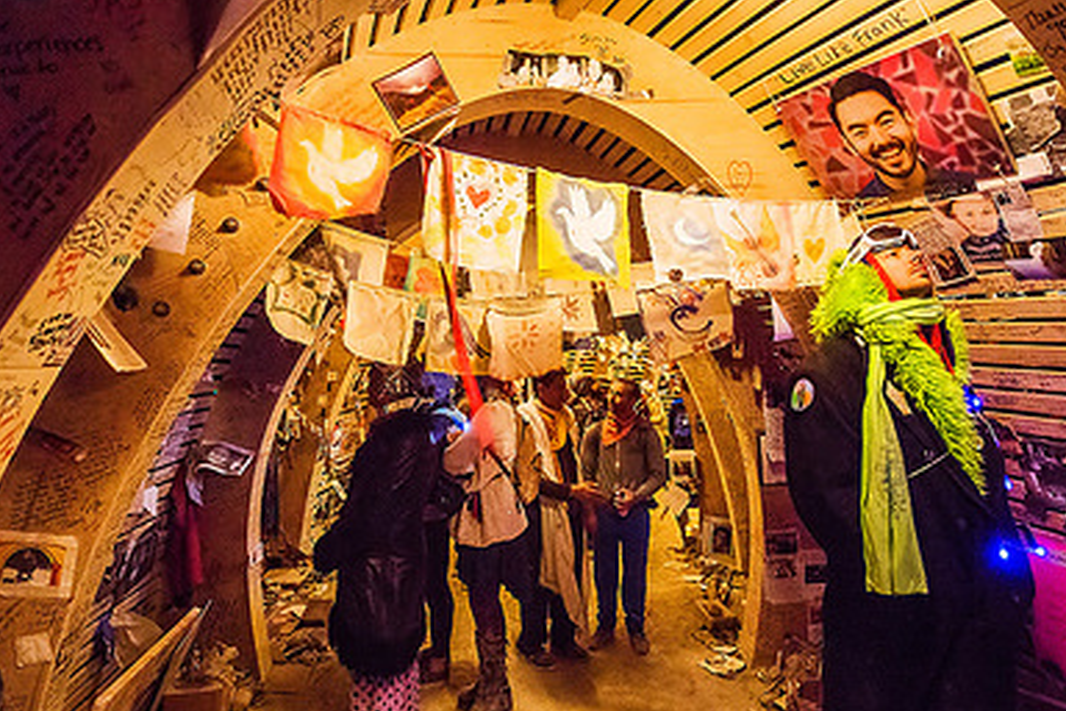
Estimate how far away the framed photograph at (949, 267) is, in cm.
385.5
